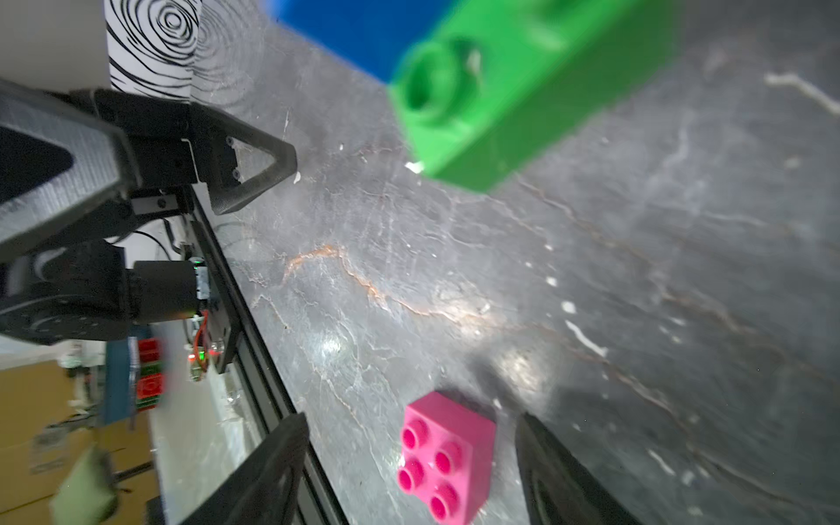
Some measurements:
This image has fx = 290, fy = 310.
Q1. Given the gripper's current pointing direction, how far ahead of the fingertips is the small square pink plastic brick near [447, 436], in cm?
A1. 0.8 centimeters

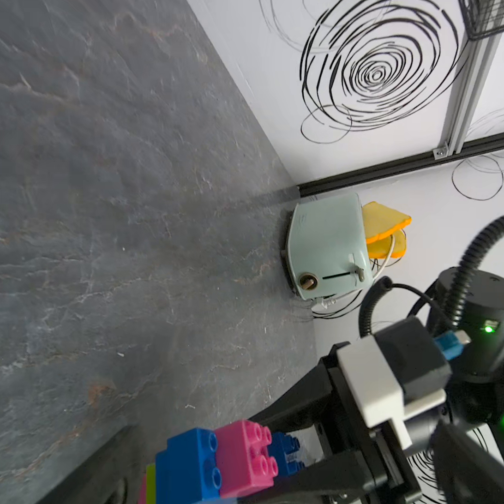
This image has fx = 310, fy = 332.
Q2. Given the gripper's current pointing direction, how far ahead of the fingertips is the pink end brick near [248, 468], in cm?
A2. 3.7 centimeters

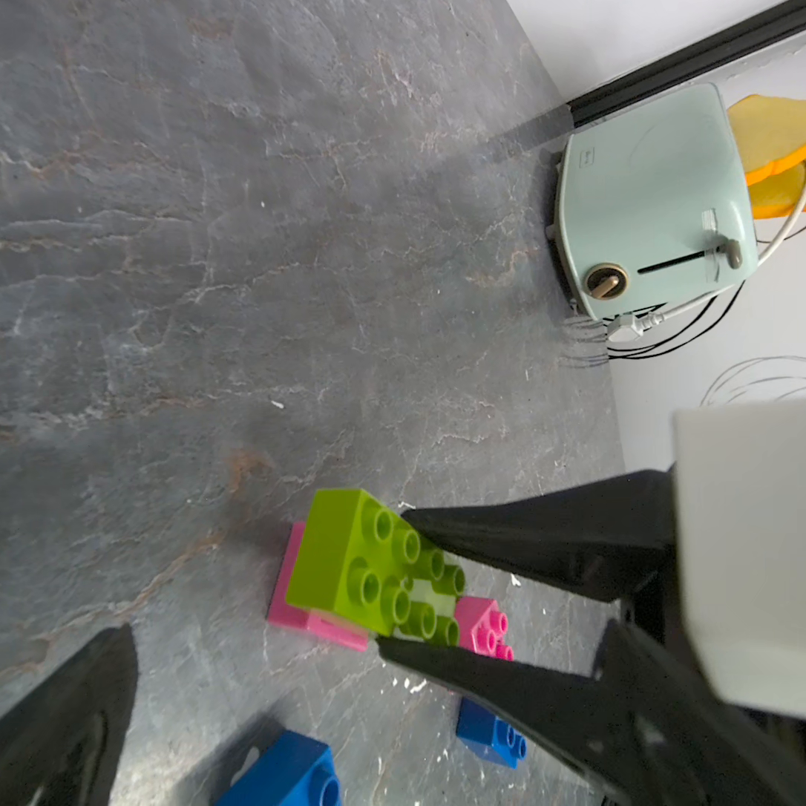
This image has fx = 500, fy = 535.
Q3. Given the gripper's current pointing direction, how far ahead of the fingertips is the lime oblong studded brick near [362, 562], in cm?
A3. 3.9 centimeters

